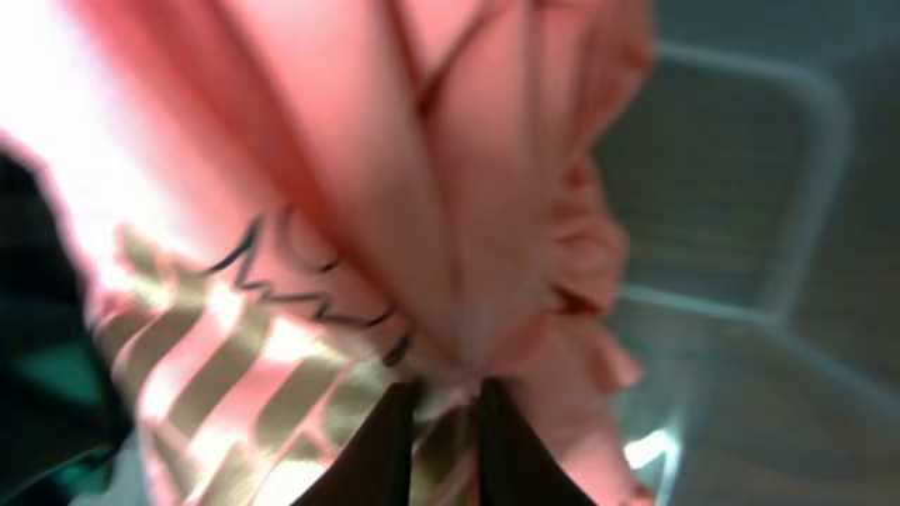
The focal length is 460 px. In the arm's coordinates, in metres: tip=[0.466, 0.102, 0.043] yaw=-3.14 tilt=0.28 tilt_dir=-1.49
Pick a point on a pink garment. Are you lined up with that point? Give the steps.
Pink garment: pixel (317, 106)
Going straight down, the gripper lands at: (449, 337)
Offset right in the image ≈ -0.034 m
Offset up in the image ≈ 0.068 m
Image right, in the arm's axes = (cos(yaw), sin(yaw)) = (cos(-3.14), sin(-3.14)) = (-1.000, -0.002)
Image up, in the arm's axes = (-sin(yaw), cos(yaw)) = (0.002, -1.000)
Move = offset right * image right + offset up * image up = -0.034 * (-1.000, -0.002) + 0.068 * (0.002, -1.000) = (0.034, -0.068) m
Target = tip + move = (0.466, 0.102) + (0.034, -0.068) = (0.500, 0.034) m
Length of the move = sqrt(0.034^2 + (-0.068)^2) = 0.076 m
Lined up (within 0.02 m)? 0.076 >= 0.02, so no
